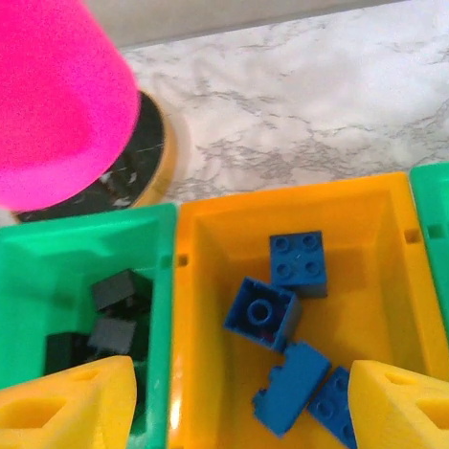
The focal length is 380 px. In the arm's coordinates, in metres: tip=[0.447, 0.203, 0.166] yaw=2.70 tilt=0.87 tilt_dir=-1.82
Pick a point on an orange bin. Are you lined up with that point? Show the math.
Orange bin: pixel (384, 239)
Where the gripper would land, going straight down: (293, 390)
Error right in the picture ≈ 0.055 m
Error up in the picture ≈ 0.077 m
Picture right, in the arm's axes = (cos(yaw), sin(yaw)) = (cos(2.70), sin(2.70)) = (-0.904, 0.427)
Picture up, in the arm's axes = (-sin(yaw), cos(yaw)) = (-0.427, -0.904)
Move = error right * picture right + error up * picture up = 0.055 * (-0.904, 0.427) + 0.077 * (-0.427, -0.904) = (-0.083, -0.046) m
Goal = tip + move = (0.447, 0.203) + (-0.083, -0.046) = (0.364, 0.157) m
Length of the move = sqrt((-0.083)^2 + (-0.046)^2) = 0.095 m
Lined up (within 0.02 m)? 0.095 >= 0.02, so no
